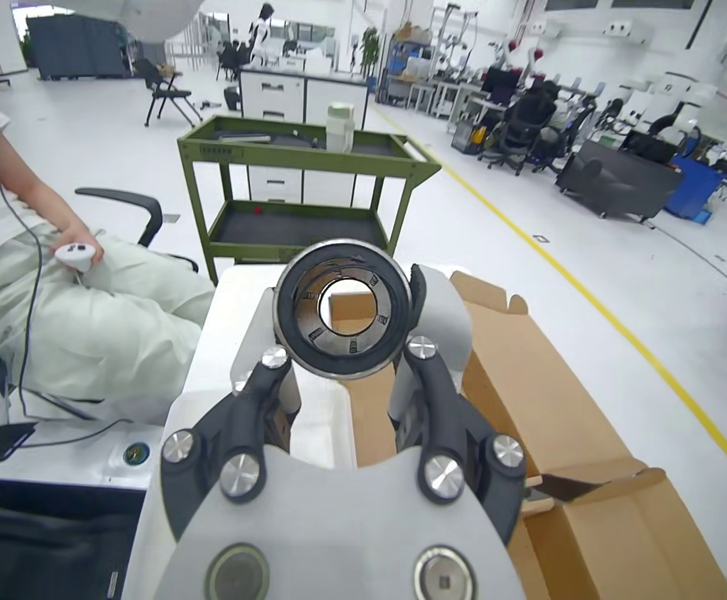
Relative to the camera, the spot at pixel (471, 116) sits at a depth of 414.5 cm.
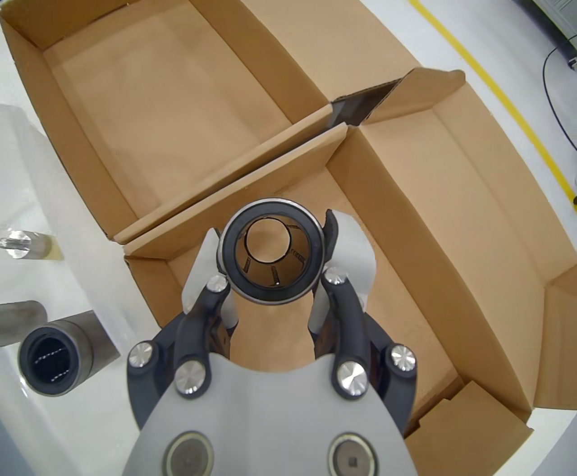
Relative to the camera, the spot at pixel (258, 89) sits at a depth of 25.8 cm.
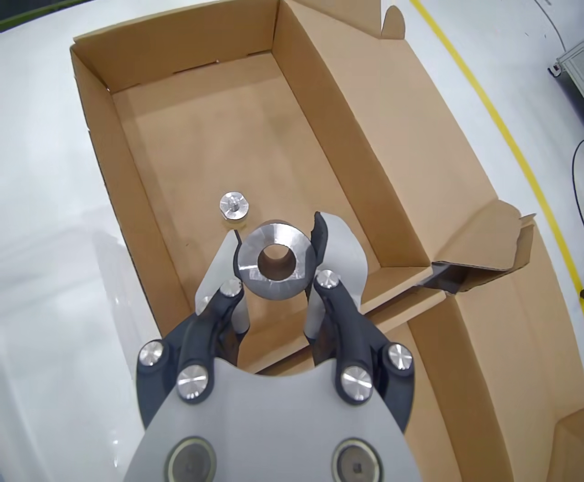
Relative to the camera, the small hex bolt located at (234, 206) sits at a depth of 18.9 cm.
